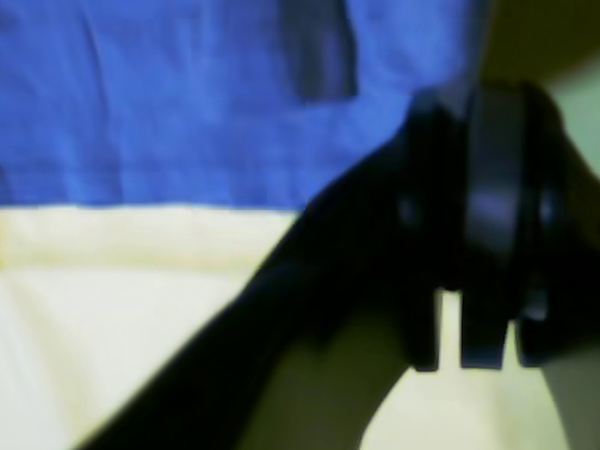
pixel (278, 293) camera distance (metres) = 0.077
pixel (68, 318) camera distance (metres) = 0.334
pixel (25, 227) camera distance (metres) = 0.316
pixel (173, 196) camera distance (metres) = 0.258
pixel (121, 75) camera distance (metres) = 0.243
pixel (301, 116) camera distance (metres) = 0.207
